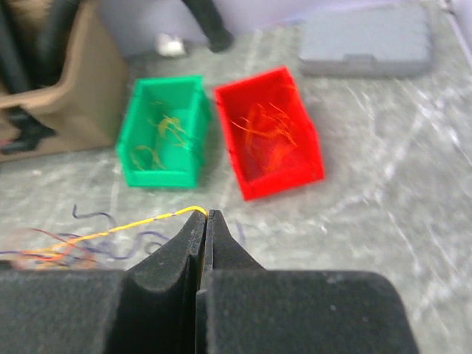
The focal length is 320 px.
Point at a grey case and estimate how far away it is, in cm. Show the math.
Location: (371, 43)
Edges: (301, 49), (430, 39)
Apparent size = √((430 - 301)² + (49 - 39)²) = 129 px
True size ≈ 19.5 cm
Distance = focal length × true size / apparent size = 320 × 19.5 / 129 = 48.4 cm
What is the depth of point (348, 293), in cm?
3.1
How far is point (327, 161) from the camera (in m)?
0.491
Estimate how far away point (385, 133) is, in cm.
48.9
